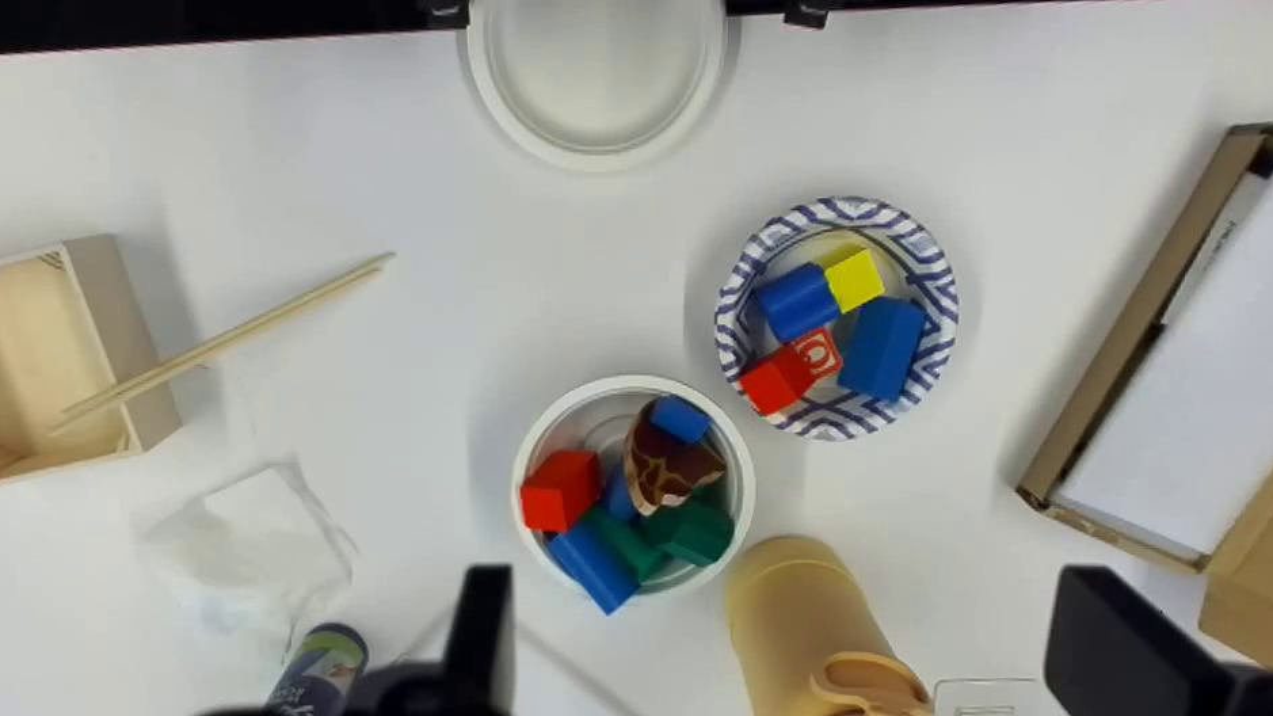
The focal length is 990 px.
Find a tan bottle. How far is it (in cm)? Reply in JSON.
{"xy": [795, 625], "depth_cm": 57.5}
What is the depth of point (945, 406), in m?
0.658
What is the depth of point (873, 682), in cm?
52.2
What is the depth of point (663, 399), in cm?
64.1
